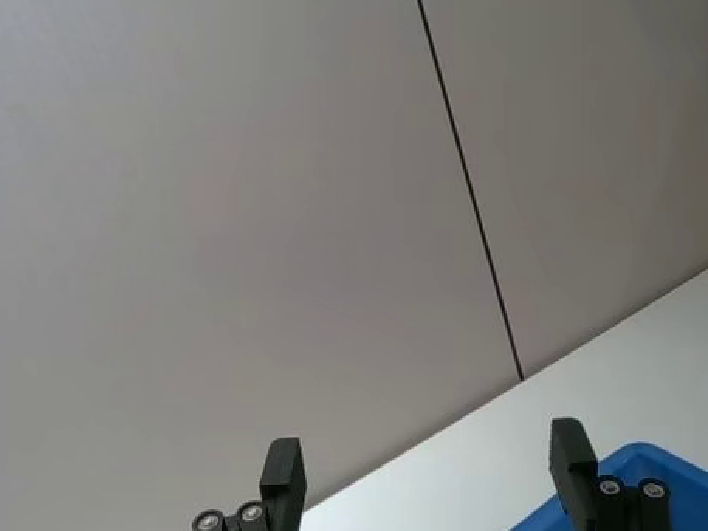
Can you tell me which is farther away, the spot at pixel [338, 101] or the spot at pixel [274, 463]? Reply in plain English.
Farther: the spot at pixel [338, 101]

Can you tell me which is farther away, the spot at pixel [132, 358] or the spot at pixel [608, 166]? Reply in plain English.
Farther: the spot at pixel [608, 166]

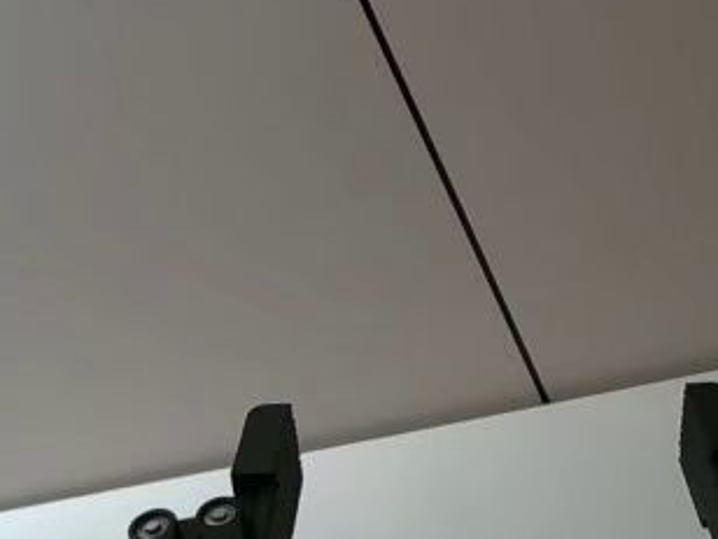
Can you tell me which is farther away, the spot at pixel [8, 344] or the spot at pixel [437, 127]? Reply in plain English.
Farther: the spot at pixel [8, 344]

